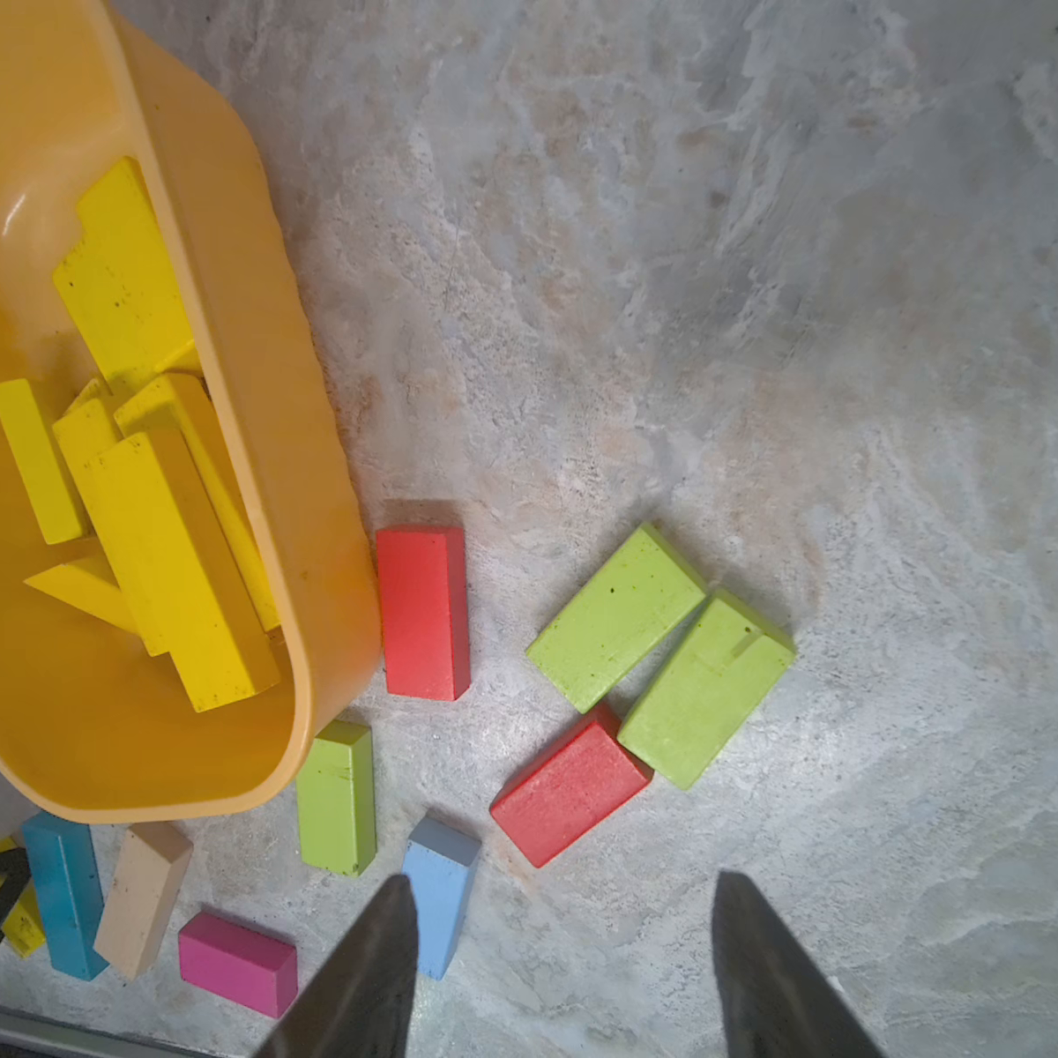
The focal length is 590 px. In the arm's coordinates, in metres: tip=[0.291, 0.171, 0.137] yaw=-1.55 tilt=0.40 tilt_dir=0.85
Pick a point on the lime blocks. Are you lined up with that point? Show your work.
Lime blocks: pixel (614, 614)
Spot straight below the gripper: (670, 651)
Gap right in the image: about -0.019 m
Gap up in the image: about 0.010 m
Image right, in the arm's axes = (cos(yaw), sin(yaw)) = (cos(-1.55), sin(-1.55)) = (0.021, -1.000)
Image up, in the arm's axes = (-sin(yaw), cos(yaw)) = (1.000, 0.021)
Move = gap right * image right + gap up * image up = -0.019 * (0.021, -1.000) + 0.010 * (1.000, 0.021) = (0.010, 0.019) m
Goal = tip + move = (0.291, 0.171) + (0.010, 0.019) = (0.301, 0.190) m
Distance to move = sqrt(0.010^2 + 0.019^2) = 0.021 m
Lined up (within 0.02 m)? 0.021 >= 0.02, so no
